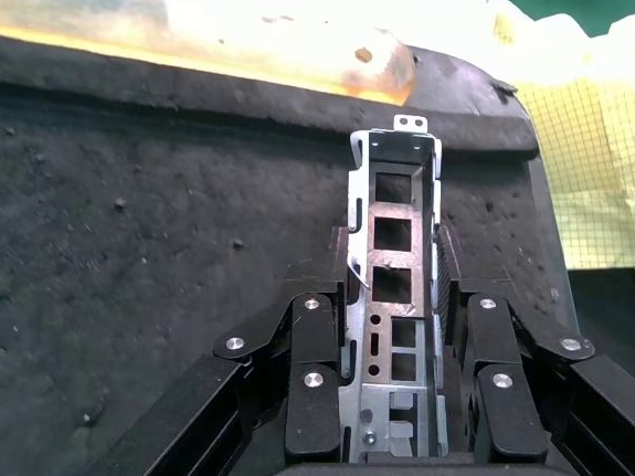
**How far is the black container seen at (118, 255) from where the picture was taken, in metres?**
about 0.169 metres

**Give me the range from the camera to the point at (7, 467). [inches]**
about 5.5 inches

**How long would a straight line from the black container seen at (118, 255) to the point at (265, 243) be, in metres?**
about 0.049 metres

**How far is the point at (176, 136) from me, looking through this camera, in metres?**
about 0.192 metres

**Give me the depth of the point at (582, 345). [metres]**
about 0.098 metres

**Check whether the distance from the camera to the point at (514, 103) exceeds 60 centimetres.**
no

